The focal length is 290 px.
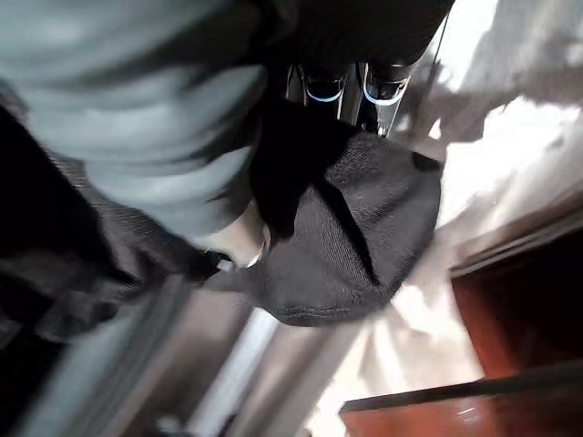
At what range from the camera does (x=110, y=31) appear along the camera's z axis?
0.038 metres

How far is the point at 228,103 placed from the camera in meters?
0.054

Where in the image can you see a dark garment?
(346, 237)

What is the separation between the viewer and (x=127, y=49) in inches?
1.56

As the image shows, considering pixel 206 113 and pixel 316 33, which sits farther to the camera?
pixel 316 33

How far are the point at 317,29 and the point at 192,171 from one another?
0.055 meters

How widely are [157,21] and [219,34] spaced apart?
0.035 feet

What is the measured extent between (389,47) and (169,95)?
0.078 m

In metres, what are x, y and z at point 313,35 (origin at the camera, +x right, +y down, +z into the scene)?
(0.010, -0.056, 0.082)

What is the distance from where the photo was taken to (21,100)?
48 mm

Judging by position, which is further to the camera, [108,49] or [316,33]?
[316,33]

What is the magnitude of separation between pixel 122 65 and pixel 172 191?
2.6cm

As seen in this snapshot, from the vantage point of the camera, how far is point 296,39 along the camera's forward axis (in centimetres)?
8.3

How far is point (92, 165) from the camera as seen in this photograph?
6.0 centimetres

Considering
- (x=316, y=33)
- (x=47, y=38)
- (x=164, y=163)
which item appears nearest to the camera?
(x=47, y=38)

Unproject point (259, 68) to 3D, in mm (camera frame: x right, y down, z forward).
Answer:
(-4, -32, 57)

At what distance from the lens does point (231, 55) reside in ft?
0.166

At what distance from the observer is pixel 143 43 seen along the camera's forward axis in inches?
1.56
